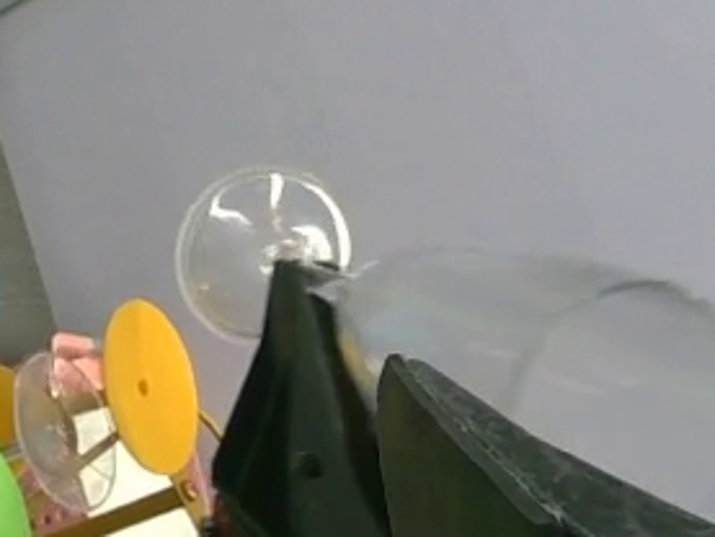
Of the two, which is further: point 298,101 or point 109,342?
point 298,101

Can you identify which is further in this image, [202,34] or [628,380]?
[202,34]

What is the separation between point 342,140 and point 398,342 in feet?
2.454

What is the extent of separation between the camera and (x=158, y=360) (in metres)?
0.436

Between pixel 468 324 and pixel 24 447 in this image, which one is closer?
pixel 468 324

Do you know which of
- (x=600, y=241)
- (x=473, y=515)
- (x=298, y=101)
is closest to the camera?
(x=473, y=515)

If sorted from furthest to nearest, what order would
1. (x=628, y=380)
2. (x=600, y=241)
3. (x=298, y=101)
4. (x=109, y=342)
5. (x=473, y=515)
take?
(x=298, y=101), (x=600, y=241), (x=109, y=342), (x=628, y=380), (x=473, y=515)

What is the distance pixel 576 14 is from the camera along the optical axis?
911mm

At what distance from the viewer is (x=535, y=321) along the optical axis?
20.1 cm

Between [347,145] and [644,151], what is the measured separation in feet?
0.839

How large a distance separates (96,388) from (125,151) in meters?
0.668

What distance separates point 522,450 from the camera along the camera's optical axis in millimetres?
107

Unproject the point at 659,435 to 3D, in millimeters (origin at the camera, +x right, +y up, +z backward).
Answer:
(55, -31, -201)

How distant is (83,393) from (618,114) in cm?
63.5

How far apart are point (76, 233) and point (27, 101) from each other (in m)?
0.157

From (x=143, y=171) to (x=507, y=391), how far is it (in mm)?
872

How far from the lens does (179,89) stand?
1.009 metres

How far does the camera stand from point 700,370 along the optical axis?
201 mm

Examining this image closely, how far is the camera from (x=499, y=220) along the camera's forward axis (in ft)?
3.025

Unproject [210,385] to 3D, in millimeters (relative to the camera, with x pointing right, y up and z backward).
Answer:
(-146, -116, -990)

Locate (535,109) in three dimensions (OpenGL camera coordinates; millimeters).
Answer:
(151, 139, -917)

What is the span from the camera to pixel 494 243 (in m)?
0.923

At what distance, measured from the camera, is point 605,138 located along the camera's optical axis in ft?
2.957
